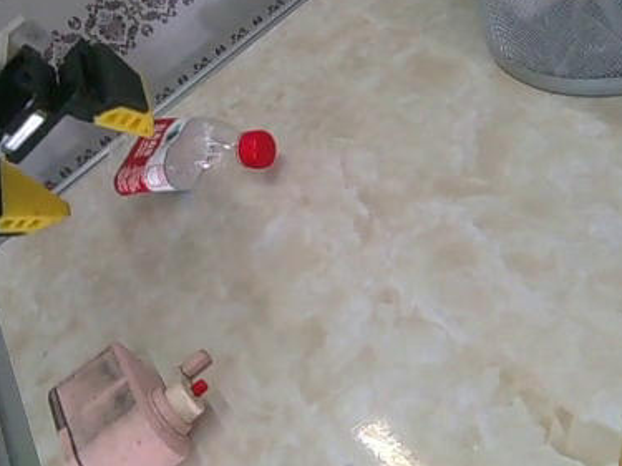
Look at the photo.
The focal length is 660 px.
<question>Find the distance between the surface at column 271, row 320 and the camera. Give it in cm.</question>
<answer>About 46.4 centimetres</answer>
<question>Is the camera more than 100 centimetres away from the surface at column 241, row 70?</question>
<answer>No</answer>
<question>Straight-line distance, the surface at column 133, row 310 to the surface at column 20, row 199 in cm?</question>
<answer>About 12.6 centimetres</answer>
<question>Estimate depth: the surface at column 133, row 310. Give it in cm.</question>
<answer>About 52.8 centimetres</answer>
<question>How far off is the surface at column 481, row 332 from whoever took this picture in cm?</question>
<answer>About 39.5 centimetres</answer>
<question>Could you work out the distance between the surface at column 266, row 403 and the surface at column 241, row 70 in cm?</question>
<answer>About 38.0 centimetres</answer>
